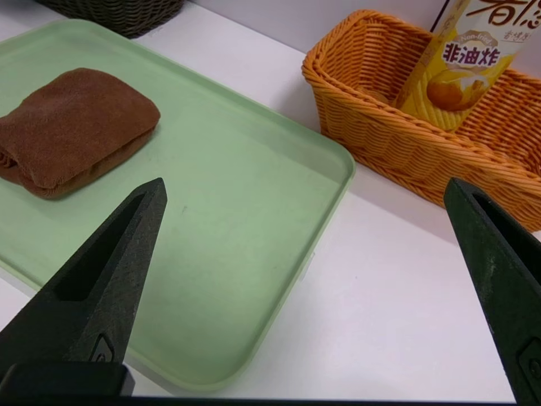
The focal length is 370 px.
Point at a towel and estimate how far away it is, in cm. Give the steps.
Position in the image: (66, 126)
Edge pixels: (38, 89), (94, 180)
Size in pixels = √((94 - 38)² + (180 - 89)²) = 107 px
Real size ≈ 8.4 cm
Depth = focal length · real size / size in pixels = 370 · 8.4 / 107 = 29.0 cm
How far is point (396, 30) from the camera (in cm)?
42.1
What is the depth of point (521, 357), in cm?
7.7
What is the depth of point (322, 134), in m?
0.387
